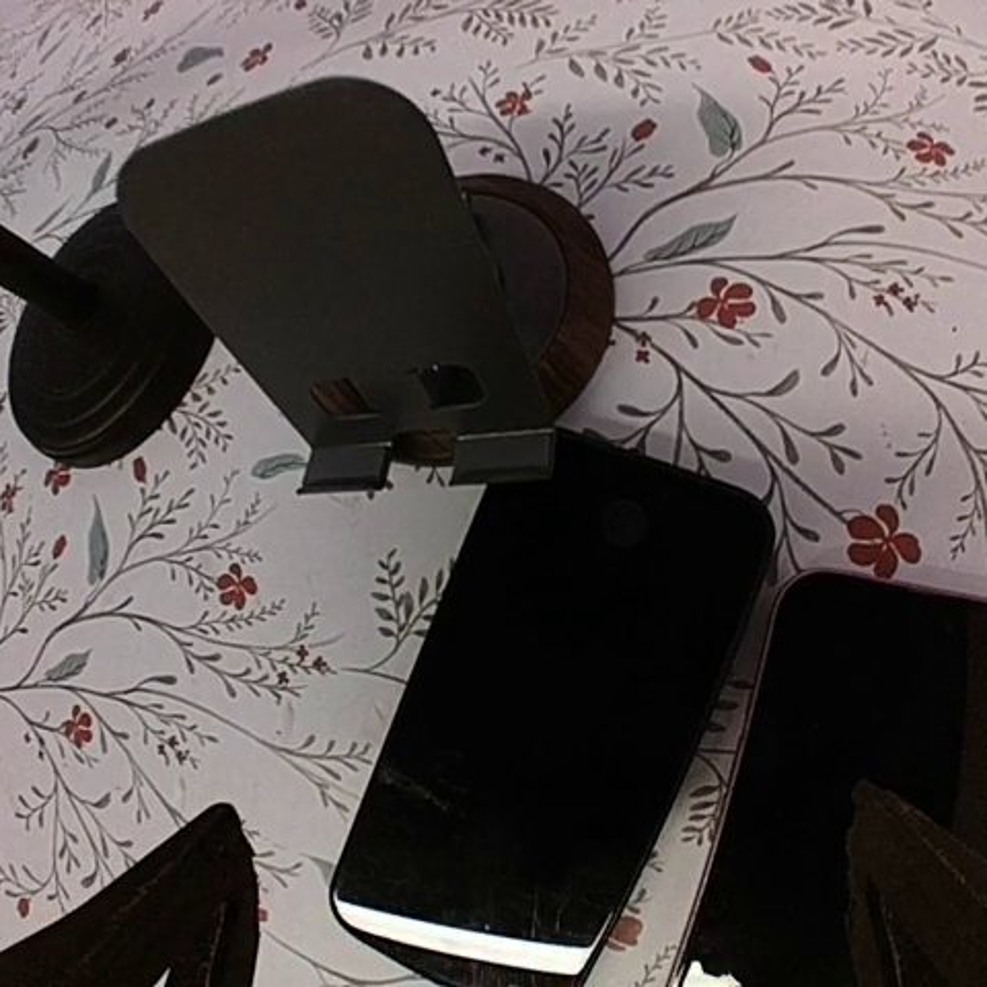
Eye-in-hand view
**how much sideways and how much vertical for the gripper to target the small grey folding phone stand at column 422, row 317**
2.5 centimeters left / 6.0 centimeters up

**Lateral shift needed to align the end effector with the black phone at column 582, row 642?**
0.9 centimeters right

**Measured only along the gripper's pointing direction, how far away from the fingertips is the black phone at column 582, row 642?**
6.8 centimeters

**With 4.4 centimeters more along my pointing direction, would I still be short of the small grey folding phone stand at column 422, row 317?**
yes

